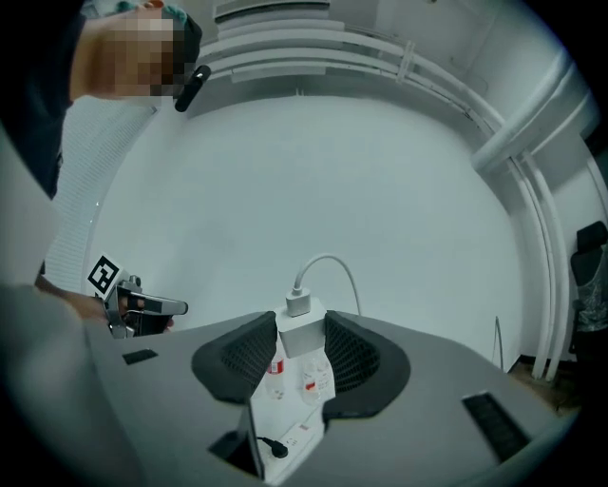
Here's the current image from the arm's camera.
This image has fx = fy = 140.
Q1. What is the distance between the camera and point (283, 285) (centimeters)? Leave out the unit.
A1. 53

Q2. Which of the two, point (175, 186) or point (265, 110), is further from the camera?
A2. point (265, 110)

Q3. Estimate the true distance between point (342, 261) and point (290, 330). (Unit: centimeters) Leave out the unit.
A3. 48

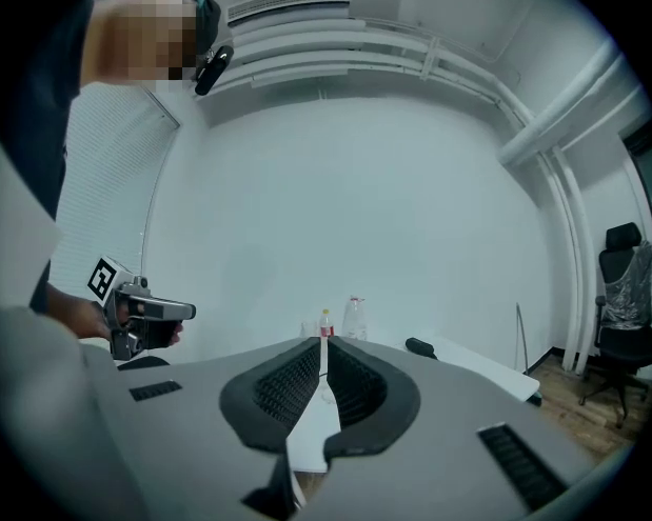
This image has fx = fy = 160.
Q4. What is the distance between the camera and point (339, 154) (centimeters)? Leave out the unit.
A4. 93

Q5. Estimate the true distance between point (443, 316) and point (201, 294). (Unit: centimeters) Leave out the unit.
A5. 146

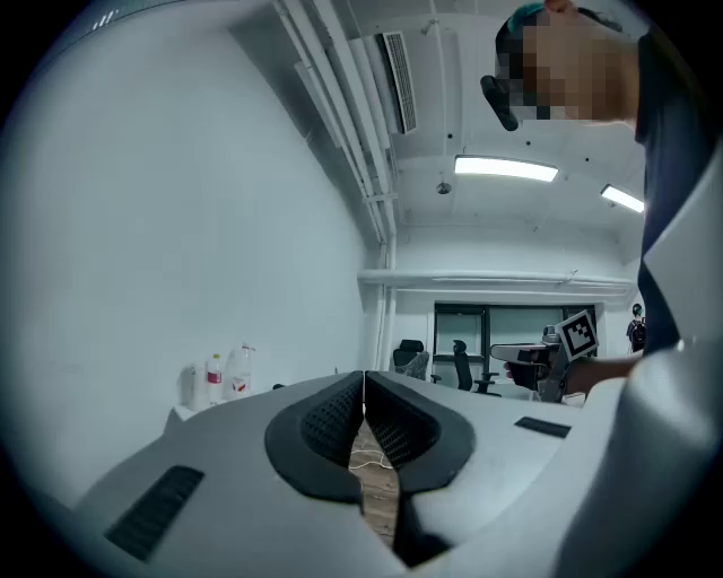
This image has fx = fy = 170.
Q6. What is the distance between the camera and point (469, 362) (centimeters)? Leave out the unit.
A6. 235

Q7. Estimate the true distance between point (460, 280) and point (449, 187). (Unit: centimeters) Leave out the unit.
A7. 119

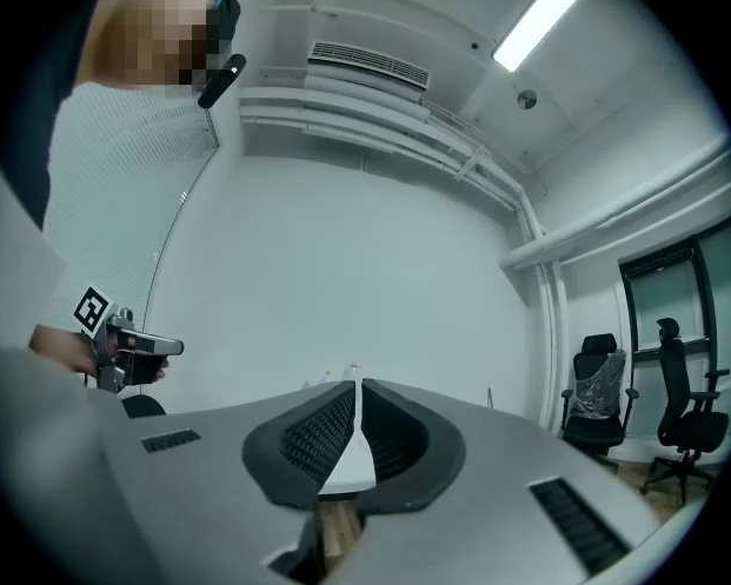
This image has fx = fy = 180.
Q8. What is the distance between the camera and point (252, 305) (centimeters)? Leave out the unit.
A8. 96

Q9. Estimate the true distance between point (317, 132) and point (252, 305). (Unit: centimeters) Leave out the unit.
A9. 148

